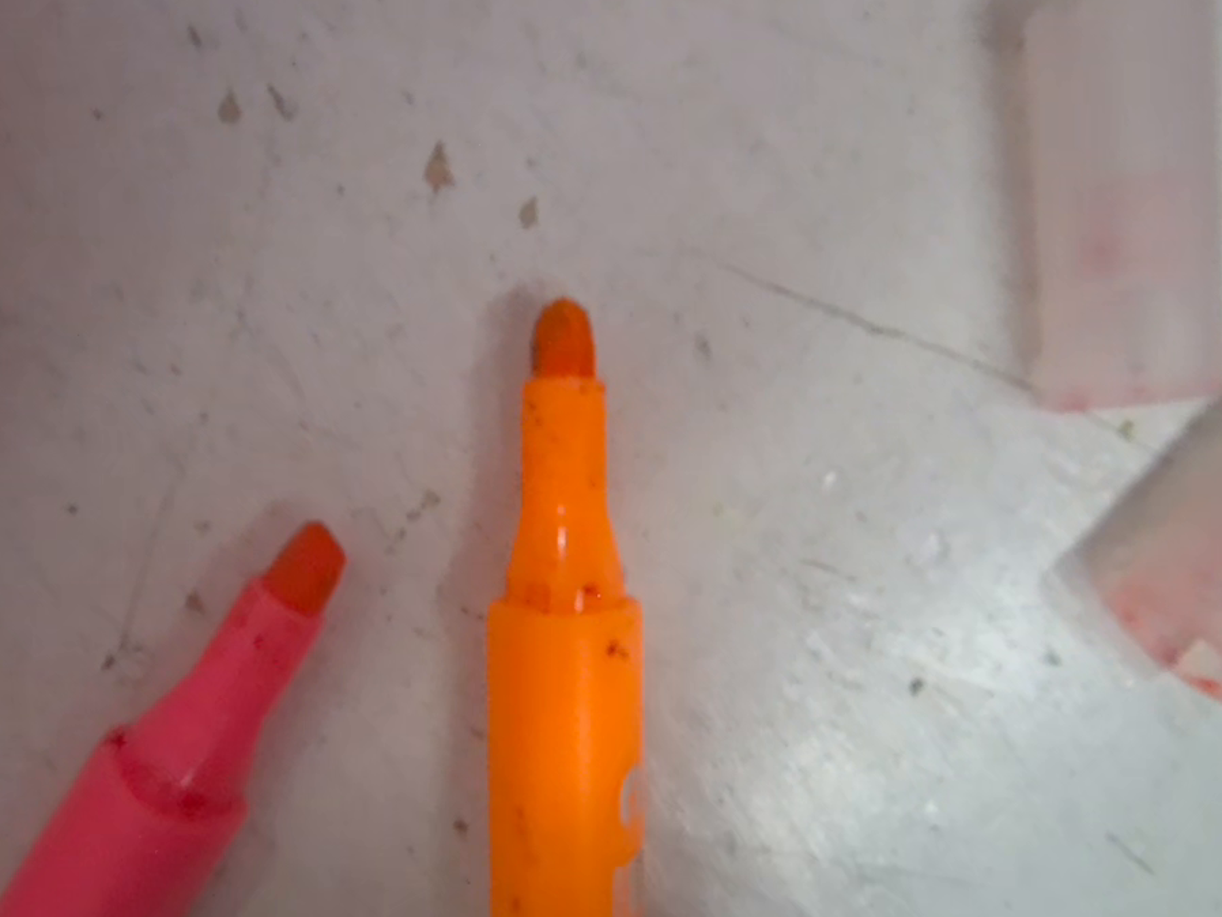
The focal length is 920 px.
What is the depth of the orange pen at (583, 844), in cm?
8.5
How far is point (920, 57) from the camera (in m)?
0.090
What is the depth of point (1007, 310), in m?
0.093
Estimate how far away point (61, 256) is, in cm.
8.7
